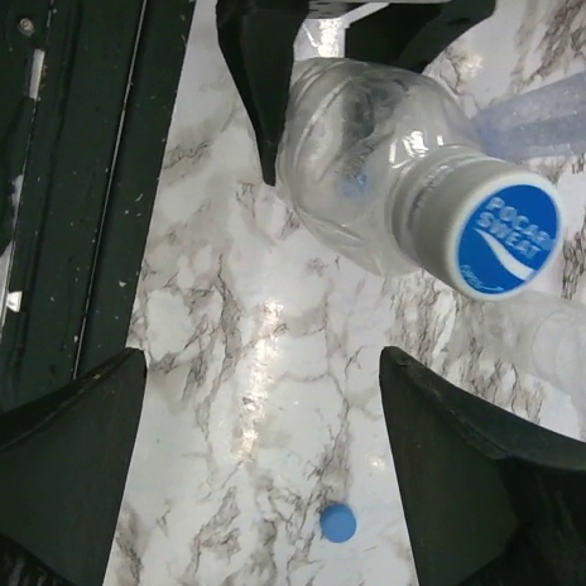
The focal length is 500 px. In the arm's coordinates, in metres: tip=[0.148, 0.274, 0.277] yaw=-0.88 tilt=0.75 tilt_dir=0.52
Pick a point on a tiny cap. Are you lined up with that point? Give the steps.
Tiny cap: pixel (337, 520)
Where the gripper would land, going straight down: (223, 275)
Gap right in the image ≈ 0.097 m
Gap up in the image ≈ -0.224 m
Image right, in the arm's axes = (cos(yaw), sin(yaw)) = (cos(-0.88), sin(-0.88)) = (0.637, -0.771)
Image up, in the arm's axes = (-sin(yaw), cos(yaw)) = (0.771, 0.637)
Move = gap right × image right + gap up × image up = 0.097 × (0.637, -0.771) + (-0.224) × (0.771, 0.637) = (-0.111, -0.217) m
Goal = tip + move = (0.148, 0.274) + (-0.111, -0.217) = (0.037, 0.057) m
Distance to move = √((-0.111)² + (-0.217)²) = 0.244 m
Lined up (within 0.02 m)? 0.244 ≥ 0.02, so no
